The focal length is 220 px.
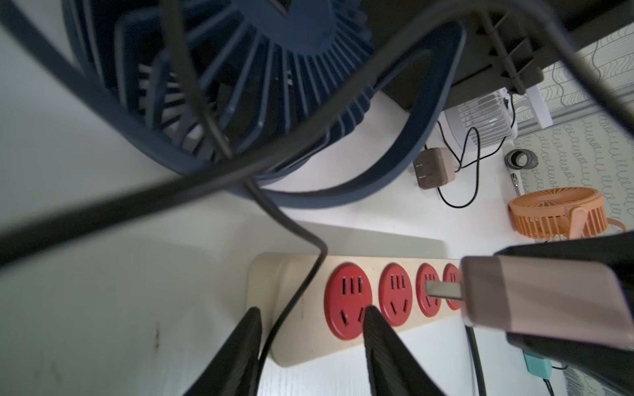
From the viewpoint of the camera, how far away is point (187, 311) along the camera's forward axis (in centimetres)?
9.7

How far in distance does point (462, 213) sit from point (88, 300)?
0.368 m

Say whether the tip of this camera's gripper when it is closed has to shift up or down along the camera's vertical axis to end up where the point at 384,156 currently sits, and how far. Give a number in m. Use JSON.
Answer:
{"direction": "up", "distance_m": 0.064}

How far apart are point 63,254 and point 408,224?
23.1cm

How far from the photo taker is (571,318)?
0.074 meters

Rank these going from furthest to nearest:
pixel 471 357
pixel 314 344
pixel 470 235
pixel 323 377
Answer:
pixel 470 235 → pixel 471 357 → pixel 323 377 → pixel 314 344

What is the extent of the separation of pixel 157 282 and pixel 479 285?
13.4cm

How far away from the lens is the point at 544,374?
34.4cm

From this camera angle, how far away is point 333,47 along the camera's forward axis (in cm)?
8.9

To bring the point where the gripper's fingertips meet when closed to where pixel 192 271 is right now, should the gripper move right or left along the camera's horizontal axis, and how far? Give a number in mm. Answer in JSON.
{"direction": "left", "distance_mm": 55}

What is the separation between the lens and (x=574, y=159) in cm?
56.1

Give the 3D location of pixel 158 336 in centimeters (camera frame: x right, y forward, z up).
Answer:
(-6.3, 9.0, -5.4)

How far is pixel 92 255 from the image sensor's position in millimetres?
83

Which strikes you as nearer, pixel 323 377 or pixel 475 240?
pixel 323 377

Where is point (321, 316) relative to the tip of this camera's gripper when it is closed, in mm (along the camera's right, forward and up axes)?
(4, 16, -7)

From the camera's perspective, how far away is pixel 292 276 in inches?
4.21

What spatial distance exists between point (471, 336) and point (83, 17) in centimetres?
37.2

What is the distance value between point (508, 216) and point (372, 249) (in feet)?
1.478

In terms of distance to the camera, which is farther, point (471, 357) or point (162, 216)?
point (471, 357)

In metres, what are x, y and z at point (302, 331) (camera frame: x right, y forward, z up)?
(-0.005, 0.105, -0.061)

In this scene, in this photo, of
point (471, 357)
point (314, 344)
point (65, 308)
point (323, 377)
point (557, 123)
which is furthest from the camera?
point (557, 123)

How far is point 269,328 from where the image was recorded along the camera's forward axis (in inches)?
3.90

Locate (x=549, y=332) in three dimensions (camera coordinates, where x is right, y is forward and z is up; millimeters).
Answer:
(82, 77, -45)

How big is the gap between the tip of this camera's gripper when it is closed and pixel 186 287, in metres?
0.058

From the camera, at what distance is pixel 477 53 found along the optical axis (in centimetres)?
16.7

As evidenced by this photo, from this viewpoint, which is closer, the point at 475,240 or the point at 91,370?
the point at 91,370

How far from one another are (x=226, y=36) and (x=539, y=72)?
0.239 metres
